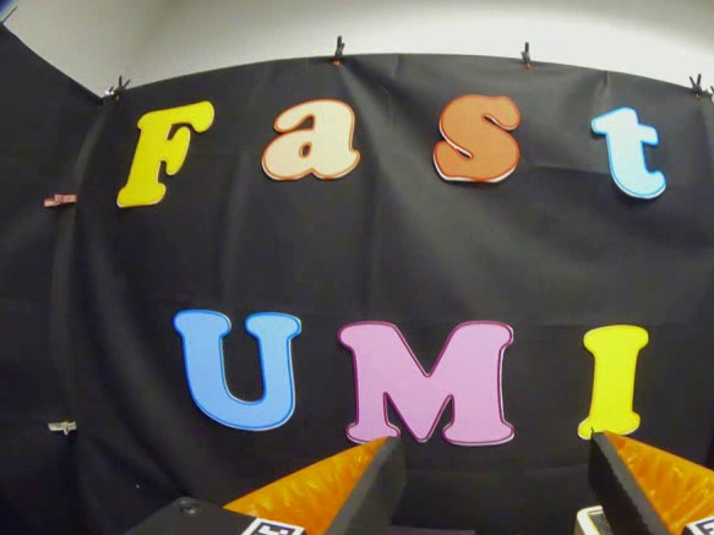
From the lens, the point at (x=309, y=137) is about 34in away.
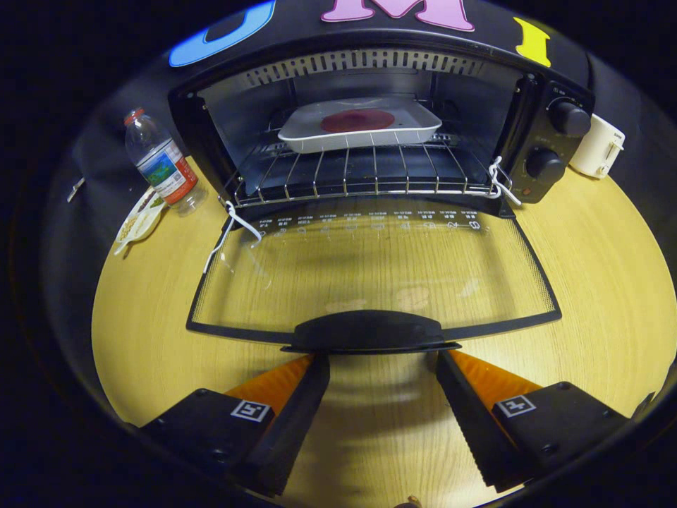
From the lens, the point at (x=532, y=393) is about 2in away.
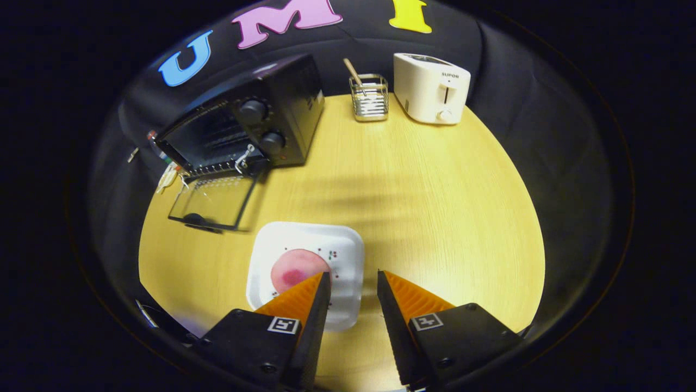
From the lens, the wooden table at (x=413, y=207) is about 9in away.
